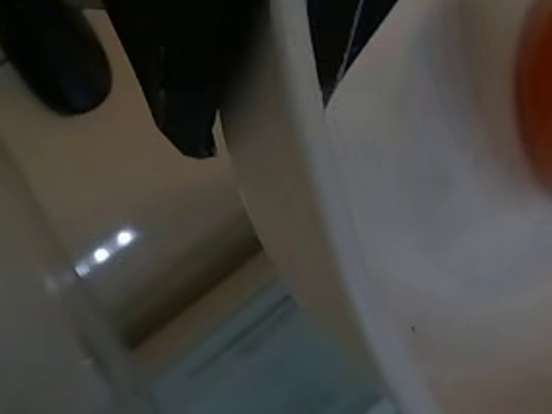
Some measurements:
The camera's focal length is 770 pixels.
> What's the camera's distance to the surface at x=508, y=59?
14.8 centimetres.
> What's the camera's distance to the surface at x=10, y=37?
63.6 centimetres.
> What's the camera's distance to the surface at x=414, y=37?
14.1 centimetres.
> What's the camera's distance to the surface at x=444, y=80?
14.3 centimetres.
> What's the camera's distance to the surface at x=28, y=88?
64.8 centimetres.
